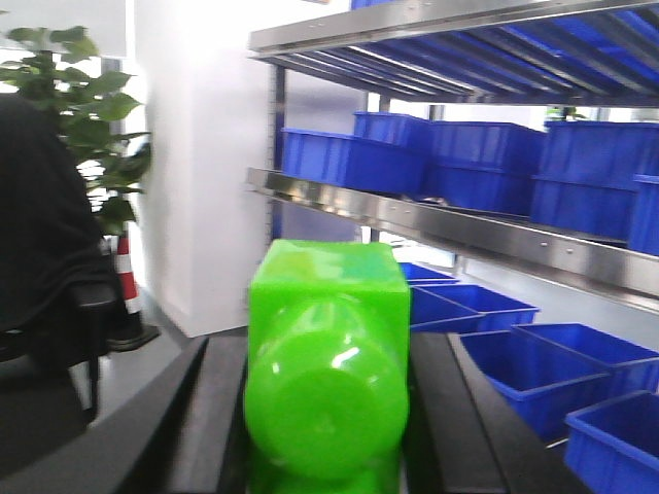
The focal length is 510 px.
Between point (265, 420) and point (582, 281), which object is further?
point (582, 281)

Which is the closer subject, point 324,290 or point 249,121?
point 324,290

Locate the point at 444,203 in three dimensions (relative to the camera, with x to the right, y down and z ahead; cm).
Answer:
(48.2, -8.0, 187.6)

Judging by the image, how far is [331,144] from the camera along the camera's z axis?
5.959 feet

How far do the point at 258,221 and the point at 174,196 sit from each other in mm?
421

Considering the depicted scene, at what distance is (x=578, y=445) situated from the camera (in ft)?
3.521

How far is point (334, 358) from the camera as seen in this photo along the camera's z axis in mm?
80

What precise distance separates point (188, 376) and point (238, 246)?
2.314m

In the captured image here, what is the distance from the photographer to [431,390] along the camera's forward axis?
0.292 ft

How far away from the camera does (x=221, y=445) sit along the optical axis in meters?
0.078

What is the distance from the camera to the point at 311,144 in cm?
190.6

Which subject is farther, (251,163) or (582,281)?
(251,163)

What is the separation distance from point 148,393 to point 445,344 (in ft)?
0.189

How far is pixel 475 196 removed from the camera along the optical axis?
6.295 feet

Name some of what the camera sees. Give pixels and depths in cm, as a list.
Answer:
- bright green plastic block (330, 288): 9.1 cm

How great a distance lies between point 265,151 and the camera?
93.67 inches

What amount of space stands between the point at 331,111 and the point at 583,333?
4.547 feet

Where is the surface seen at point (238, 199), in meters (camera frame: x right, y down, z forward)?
(-0.350, -0.119, 2.350)
